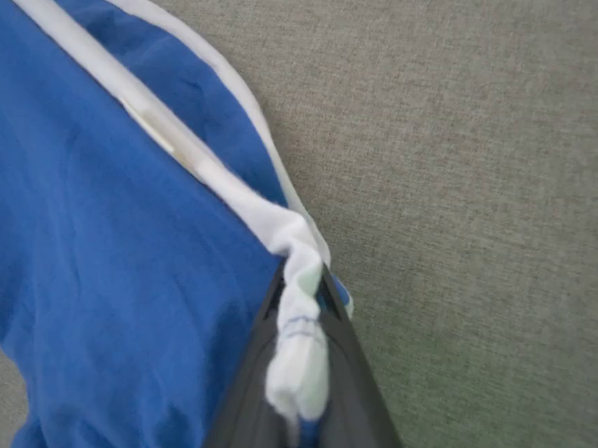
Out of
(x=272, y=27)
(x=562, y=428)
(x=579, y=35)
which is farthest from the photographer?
(x=272, y=27)

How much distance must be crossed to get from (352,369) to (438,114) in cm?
11.3

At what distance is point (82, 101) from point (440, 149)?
14.7 cm

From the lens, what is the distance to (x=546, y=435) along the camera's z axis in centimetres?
10.5

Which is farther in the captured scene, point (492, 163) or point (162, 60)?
point (162, 60)

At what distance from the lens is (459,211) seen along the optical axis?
4.96 inches

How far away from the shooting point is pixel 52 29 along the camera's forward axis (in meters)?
0.143

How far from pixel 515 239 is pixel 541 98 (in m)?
0.059

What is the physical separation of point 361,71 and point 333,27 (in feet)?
0.101

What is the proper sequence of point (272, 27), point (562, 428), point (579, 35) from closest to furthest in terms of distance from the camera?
point (562, 428) < point (579, 35) < point (272, 27)

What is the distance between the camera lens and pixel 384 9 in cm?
16.0

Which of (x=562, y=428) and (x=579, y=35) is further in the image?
(x=579, y=35)

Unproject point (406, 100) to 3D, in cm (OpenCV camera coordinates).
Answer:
(4.5, -5.2, 14.2)

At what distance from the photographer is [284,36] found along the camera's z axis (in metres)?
0.168

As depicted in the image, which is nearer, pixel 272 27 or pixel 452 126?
pixel 452 126

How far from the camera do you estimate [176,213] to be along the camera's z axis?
127mm

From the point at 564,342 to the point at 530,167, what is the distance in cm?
6.2

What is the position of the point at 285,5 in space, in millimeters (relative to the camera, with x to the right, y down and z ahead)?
(-7, -113, 174)

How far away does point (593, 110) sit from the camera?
125mm

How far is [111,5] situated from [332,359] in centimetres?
21.6

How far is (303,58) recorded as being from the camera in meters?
0.161

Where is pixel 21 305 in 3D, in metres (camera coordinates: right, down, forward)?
(-0.126, 0.037, 0.153)

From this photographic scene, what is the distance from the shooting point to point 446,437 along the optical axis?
0.113 m
